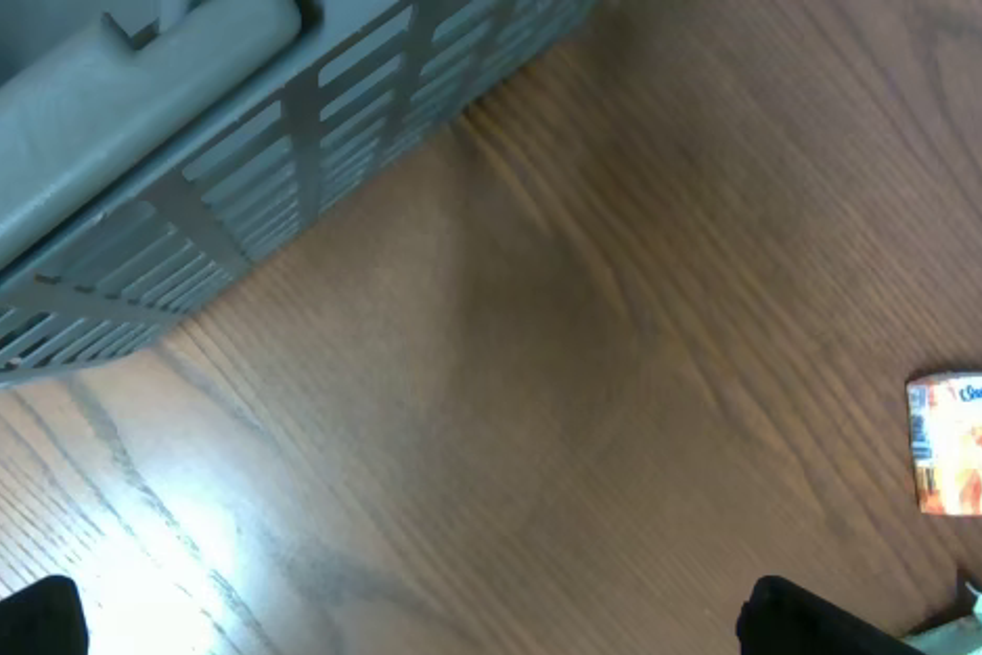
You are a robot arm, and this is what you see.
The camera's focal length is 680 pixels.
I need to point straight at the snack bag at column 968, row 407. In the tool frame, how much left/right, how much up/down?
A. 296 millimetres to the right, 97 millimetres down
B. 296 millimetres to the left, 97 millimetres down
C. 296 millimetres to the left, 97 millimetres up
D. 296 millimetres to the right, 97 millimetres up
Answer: A.
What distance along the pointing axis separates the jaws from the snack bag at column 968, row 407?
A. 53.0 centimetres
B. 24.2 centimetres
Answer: B.
